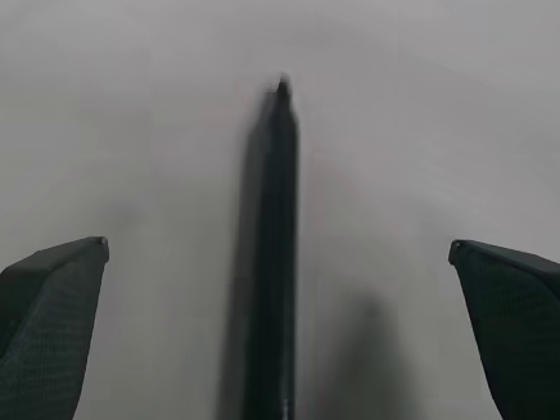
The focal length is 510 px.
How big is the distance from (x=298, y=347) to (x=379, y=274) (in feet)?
0.08

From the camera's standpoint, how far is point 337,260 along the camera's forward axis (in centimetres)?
11.4

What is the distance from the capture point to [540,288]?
7.6cm

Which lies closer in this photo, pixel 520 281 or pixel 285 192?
pixel 520 281

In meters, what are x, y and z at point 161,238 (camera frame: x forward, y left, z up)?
(0.112, 0.027, -0.006)

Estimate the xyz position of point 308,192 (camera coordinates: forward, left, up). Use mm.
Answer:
(123, -7, 4)

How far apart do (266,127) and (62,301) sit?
7.5cm

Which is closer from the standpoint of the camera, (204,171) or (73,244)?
(73,244)

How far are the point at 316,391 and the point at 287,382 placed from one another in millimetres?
11

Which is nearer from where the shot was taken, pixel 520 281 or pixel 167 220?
pixel 520 281

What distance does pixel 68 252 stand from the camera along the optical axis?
0.08 m

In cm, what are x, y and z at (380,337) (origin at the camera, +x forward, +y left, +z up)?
(10.5, -2.0, -2.6)

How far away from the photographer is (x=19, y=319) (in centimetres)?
6.2

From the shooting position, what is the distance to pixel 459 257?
9.7cm

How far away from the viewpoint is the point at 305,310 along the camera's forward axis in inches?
4.24

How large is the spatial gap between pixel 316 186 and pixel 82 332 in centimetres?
6.5

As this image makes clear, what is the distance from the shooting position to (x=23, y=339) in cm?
6.2

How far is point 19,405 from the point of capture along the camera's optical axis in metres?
0.06

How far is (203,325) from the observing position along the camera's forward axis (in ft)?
0.34

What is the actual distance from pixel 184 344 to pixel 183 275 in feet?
0.05
